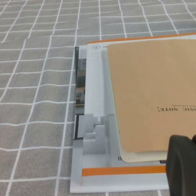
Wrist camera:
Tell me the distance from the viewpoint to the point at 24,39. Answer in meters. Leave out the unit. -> 0.493
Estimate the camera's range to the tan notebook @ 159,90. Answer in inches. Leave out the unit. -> 11.5
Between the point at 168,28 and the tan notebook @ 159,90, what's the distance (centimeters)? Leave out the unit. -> 23.7
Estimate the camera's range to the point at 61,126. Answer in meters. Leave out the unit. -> 0.304
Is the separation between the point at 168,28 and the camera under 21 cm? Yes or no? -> No.
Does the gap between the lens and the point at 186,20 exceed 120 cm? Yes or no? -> No.
